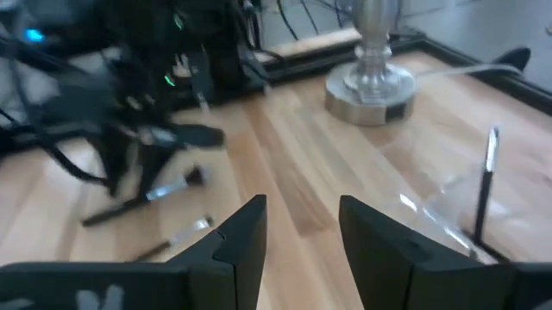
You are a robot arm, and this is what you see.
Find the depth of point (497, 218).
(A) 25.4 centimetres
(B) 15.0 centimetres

(A) 25.4 centimetres

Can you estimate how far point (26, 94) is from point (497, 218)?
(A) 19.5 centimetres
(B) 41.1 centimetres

(B) 41.1 centimetres

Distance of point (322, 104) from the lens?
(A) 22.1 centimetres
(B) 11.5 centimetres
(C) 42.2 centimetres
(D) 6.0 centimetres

(C) 42.2 centimetres

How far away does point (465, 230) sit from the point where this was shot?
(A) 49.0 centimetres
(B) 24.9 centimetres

(B) 24.9 centimetres

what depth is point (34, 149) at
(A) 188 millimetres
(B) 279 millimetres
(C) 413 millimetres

(C) 413 millimetres

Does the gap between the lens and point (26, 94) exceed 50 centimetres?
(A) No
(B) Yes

(A) No

